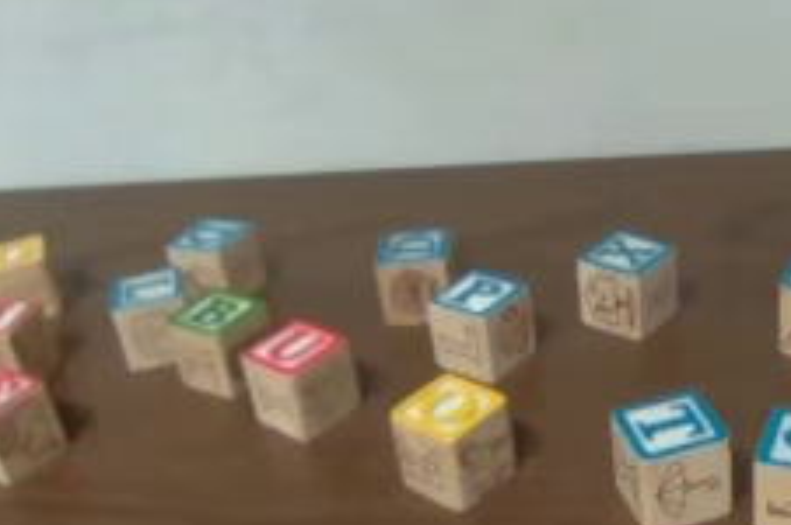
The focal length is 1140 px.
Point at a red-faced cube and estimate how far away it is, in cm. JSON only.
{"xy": [302, 376], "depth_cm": 41.2}
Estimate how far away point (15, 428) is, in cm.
41.5
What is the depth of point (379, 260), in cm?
47.4
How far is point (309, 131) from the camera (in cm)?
63.7
